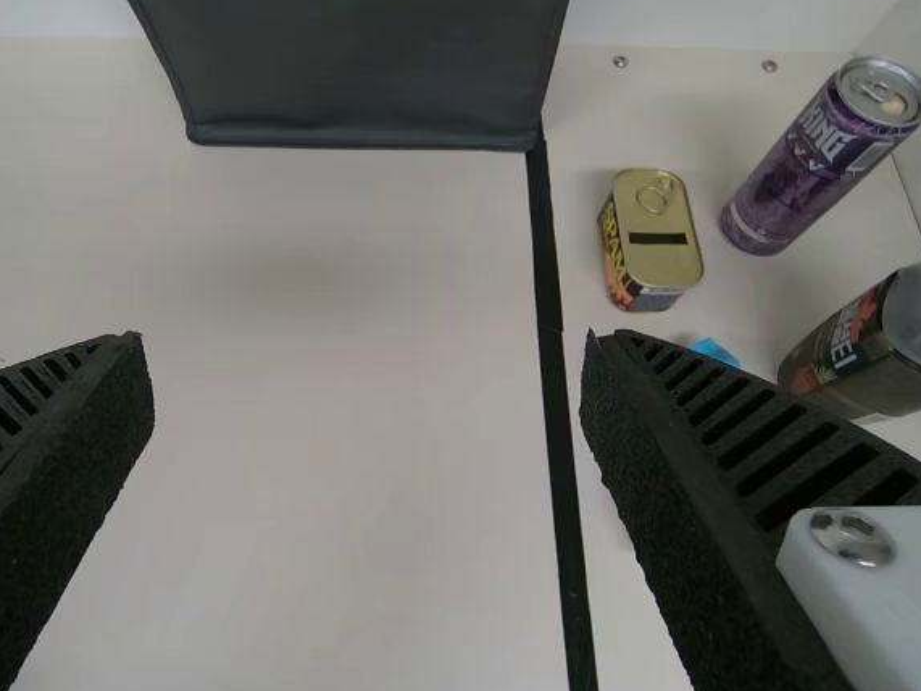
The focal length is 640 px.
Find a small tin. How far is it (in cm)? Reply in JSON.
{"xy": [654, 254], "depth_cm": 45.1}
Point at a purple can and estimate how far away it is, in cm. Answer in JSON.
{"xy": [871, 104], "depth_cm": 37.7}
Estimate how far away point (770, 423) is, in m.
0.082
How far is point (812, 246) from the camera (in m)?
0.514
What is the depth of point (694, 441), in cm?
8.2
